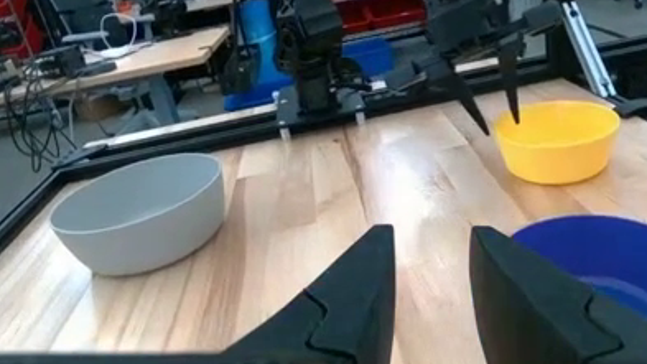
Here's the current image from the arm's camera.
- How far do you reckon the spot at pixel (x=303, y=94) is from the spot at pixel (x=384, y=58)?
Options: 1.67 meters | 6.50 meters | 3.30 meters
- 3.30 meters
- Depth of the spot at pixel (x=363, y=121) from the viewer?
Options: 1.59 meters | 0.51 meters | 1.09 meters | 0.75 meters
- 0.75 meters
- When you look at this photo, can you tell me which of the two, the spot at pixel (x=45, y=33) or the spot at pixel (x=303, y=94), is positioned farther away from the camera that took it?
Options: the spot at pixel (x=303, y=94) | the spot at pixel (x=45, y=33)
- the spot at pixel (x=45, y=33)
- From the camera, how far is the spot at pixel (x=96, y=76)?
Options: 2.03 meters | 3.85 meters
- 2.03 meters
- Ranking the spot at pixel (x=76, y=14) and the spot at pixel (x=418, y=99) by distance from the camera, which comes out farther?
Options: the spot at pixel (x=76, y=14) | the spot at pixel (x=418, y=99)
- the spot at pixel (x=76, y=14)
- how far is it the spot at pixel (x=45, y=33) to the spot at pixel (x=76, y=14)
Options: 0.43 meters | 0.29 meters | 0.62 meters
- 0.29 meters
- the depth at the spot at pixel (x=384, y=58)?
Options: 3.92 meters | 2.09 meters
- 3.92 meters
